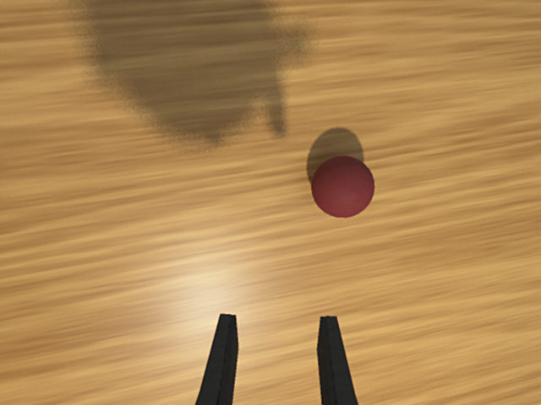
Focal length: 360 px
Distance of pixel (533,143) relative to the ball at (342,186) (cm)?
~17.3 centimeters

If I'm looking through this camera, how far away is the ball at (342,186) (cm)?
Around 21.1 centimeters.

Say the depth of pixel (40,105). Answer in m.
Close to 0.206 meters.

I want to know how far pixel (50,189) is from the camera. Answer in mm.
Looks like 217 millimeters.

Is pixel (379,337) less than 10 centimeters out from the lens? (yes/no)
No

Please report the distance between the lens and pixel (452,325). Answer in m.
About 0.295 meters from the camera.

